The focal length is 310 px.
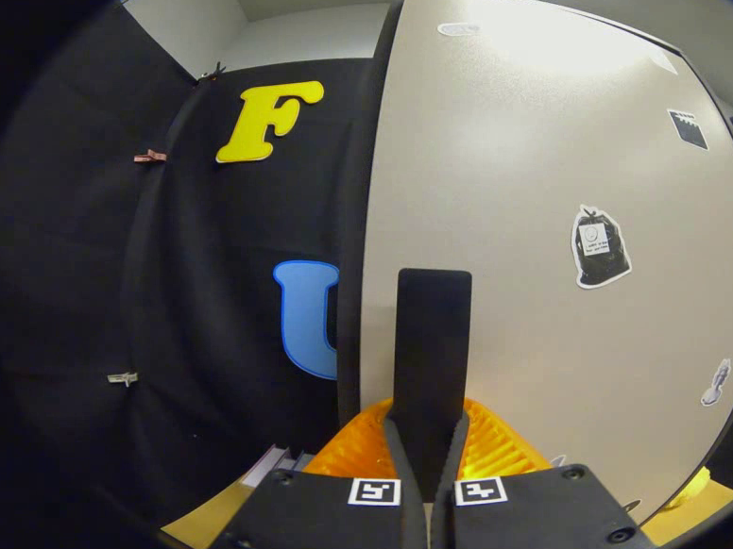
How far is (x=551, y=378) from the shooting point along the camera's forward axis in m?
0.138

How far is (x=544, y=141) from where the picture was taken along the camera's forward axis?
0.146 meters

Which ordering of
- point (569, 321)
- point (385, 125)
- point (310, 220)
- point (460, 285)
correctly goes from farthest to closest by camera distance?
point (310, 220) > point (385, 125) > point (569, 321) > point (460, 285)

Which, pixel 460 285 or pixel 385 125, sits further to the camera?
pixel 385 125

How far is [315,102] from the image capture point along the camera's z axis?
27.18 inches

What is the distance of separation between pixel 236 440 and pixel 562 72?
1036 millimetres

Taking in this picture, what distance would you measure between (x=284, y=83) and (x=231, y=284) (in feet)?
2.161

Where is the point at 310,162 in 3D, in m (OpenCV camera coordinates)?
(-0.145, -0.301, 0.680)

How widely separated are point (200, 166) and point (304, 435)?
0.853 metres

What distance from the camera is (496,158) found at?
0.501ft

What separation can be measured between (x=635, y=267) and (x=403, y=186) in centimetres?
15.2

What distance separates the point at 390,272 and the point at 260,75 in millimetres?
978

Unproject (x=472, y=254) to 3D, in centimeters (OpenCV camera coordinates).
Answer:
(5.6, -1.2, 15.2)

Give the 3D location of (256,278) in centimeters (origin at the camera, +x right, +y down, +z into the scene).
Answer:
(-26.3, 1.4, 69.1)

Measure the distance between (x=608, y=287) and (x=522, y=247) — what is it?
0.061 m

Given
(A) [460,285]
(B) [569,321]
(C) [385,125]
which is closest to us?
(A) [460,285]

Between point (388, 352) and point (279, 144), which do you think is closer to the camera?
point (388, 352)

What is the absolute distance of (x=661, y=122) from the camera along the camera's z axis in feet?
0.395

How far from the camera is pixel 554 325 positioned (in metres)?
0.140

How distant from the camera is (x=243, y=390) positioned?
69.0cm

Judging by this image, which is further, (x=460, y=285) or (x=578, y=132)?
(x=578, y=132)

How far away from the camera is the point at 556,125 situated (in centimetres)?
14.4

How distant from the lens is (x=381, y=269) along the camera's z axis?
0.529 ft
